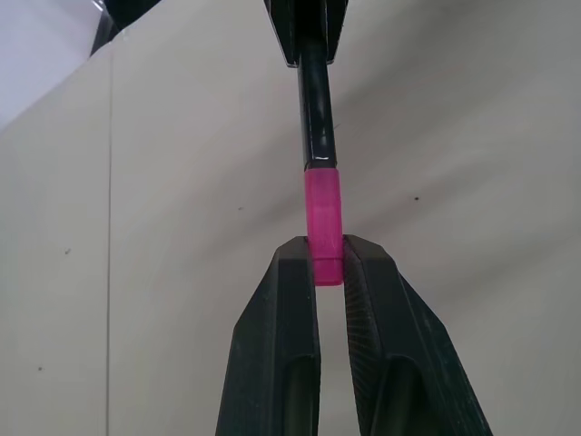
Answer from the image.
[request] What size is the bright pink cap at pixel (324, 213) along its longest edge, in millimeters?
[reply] 33
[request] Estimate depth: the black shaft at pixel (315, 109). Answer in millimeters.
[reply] 109
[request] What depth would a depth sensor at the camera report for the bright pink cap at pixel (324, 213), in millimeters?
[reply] 99
